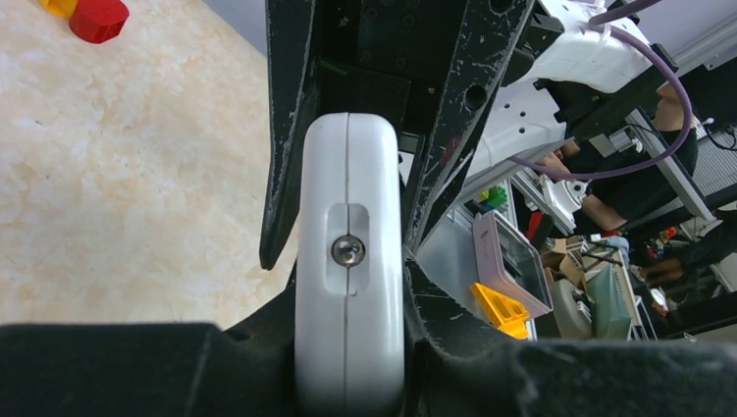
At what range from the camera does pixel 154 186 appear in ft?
1.485

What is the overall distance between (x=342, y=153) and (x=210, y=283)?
16.40 inches

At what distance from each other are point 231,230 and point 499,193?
756mm

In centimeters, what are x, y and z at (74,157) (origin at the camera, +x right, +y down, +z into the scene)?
(-28.6, -5.0, 40.4)

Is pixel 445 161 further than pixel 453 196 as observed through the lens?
No

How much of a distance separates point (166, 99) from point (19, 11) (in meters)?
0.162

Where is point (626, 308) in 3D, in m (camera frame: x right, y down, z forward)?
(1.516, 0.587, 2.494)

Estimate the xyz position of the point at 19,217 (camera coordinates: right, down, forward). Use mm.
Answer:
(-292, 7, 348)

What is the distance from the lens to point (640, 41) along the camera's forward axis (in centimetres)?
38.3

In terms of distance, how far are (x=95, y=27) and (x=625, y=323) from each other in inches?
108.97

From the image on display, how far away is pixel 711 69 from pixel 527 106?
0.559 metres

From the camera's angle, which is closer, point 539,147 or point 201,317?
point 201,317

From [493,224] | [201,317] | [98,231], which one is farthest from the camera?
[493,224]

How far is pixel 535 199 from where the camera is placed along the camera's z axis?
1.317 m

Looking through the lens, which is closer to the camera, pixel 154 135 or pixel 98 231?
pixel 98 231

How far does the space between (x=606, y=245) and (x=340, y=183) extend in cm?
358.6

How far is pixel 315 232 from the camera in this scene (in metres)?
0.068

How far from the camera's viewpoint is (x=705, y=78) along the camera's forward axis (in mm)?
789

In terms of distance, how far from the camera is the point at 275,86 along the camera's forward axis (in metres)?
0.159

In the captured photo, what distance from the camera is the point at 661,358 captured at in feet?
0.113

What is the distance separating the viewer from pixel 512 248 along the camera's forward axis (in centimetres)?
99.2

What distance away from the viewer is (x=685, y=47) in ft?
2.290

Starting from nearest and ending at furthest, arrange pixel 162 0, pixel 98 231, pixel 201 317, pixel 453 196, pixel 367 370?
pixel 367 370 → pixel 453 196 → pixel 98 231 → pixel 201 317 → pixel 162 0
